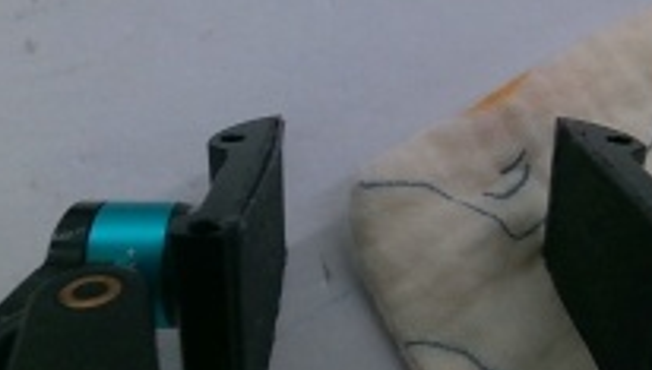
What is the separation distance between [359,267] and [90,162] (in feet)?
0.16

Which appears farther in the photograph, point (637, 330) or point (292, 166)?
point (292, 166)

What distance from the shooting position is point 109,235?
78 mm

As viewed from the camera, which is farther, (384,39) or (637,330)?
(384,39)

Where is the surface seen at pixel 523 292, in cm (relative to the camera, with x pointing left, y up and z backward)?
(-2.7, -1.4, -9.2)

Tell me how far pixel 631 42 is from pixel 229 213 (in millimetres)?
94

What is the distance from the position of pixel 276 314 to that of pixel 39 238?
0.137 feet

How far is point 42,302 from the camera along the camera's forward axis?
0.07m

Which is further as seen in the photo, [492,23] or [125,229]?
[492,23]

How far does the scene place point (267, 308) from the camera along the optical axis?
0.08 meters

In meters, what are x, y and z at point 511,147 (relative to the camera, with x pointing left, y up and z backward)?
(-0.028, 0.006, -0.101)

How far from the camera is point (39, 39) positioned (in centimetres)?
13.2

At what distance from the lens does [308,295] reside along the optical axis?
10.9cm

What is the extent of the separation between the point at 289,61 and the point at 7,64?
0.05m

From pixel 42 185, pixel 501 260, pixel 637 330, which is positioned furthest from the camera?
pixel 42 185

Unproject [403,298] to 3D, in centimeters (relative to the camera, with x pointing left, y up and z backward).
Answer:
(-1.2, -1.7, -10.6)

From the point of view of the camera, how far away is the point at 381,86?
4.97 inches

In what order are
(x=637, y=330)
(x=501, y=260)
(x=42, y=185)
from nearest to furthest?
1. (x=637, y=330)
2. (x=501, y=260)
3. (x=42, y=185)

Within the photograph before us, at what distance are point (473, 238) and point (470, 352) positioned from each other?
1.8 cm

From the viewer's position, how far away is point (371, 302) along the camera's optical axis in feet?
0.35

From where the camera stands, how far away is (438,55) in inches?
5.08

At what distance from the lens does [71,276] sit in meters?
0.07

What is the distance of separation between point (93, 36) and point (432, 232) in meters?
0.07
